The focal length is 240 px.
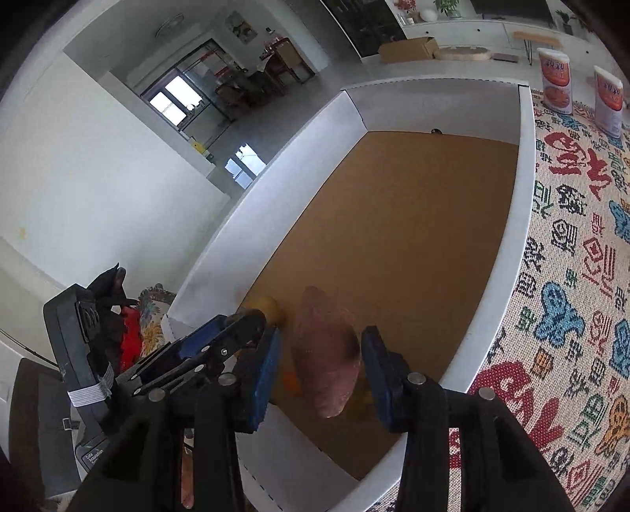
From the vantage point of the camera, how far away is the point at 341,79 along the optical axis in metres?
2.253

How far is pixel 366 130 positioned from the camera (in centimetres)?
39.1

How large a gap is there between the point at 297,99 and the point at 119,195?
245.0 cm

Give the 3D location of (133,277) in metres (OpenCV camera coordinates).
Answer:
(-1.445, 0.050, 1.489)

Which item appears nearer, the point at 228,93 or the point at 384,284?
the point at 384,284

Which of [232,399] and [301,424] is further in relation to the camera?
[301,424]

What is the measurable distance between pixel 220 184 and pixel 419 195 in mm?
2470

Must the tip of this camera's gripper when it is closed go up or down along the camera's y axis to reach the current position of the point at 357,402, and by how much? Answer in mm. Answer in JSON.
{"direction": "down", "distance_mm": 84}

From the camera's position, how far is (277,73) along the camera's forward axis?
2963mm

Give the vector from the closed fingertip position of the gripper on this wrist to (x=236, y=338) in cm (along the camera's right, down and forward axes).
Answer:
(-5.8, 1.0, 2.8)

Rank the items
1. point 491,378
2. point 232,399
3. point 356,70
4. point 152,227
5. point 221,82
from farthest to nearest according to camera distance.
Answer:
point 221,82 → point 356,70 → point 152,227 → point 491,378 → point 232,399

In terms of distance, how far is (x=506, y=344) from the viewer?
0.503 feet

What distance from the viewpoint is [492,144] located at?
23.8cm

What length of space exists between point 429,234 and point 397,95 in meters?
0.229

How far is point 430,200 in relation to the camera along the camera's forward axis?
0.848 feet

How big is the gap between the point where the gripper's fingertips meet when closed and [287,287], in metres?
0.191

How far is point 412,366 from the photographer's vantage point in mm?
191

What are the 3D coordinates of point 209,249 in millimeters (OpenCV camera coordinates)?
(-138, -27, 285)

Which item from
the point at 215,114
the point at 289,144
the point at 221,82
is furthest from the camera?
the point at 215,114

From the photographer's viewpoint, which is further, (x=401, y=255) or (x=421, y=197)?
(x=421, y=197)

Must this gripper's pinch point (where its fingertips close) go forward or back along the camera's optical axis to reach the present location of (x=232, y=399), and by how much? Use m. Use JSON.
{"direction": "back", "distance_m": 0.064}

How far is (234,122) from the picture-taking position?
393.0 centimetres

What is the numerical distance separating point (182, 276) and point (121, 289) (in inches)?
42.02

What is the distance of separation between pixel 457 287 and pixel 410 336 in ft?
0.209

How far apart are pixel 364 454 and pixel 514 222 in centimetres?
21.7

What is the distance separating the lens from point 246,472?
118mm

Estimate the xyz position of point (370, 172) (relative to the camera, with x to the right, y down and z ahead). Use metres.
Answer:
(0.077, -0.148, 0.336)
